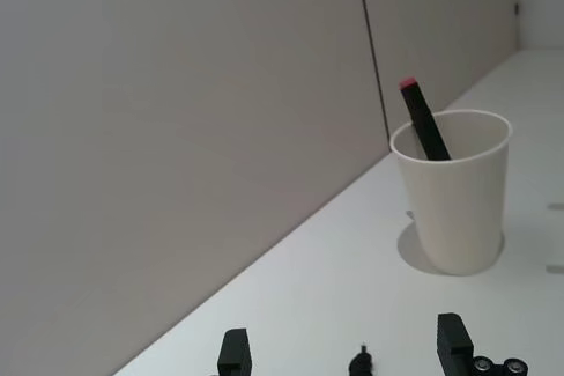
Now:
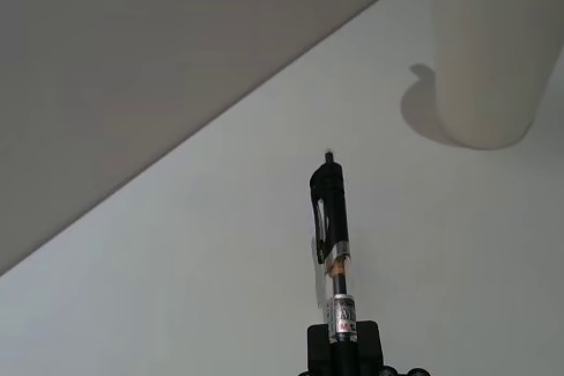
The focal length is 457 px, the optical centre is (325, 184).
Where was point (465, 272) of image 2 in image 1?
out of view
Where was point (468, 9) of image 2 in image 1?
[422, 179]
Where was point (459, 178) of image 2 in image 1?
[441, 301]
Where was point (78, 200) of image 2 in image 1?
[150, 334]
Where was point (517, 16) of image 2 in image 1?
[455, 182]
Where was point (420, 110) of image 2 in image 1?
[412, 247]
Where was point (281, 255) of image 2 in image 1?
[302, 369]
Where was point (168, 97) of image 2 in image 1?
[218, 251]
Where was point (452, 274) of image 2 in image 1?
out of view
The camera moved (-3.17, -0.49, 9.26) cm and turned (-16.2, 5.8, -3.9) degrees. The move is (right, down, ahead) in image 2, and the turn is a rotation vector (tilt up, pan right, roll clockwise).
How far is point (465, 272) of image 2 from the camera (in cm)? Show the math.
In image 1: out of view, so can't triangulate
Depth by eye: about 23.5 cm
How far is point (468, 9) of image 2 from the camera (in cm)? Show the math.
In image 1: (422, 179)
Lens distortion: small
Corrected for the turn = (422, 179) rotated by (16.2, -5.8, 3.9) degrees = (382, 52)
Disparity in x = 382 - 468 = -86 px
Pixels from centre = 382 - 325 = 57 px
Depth = (focal length * move right - pixels from centre * move ahead) / disparity = (457 * (-3.17) - 57 * 9.26) / (-86) = (-1448.69 - 527.82) / (-86) = -1976.51 / (-86) = 23.0 cm
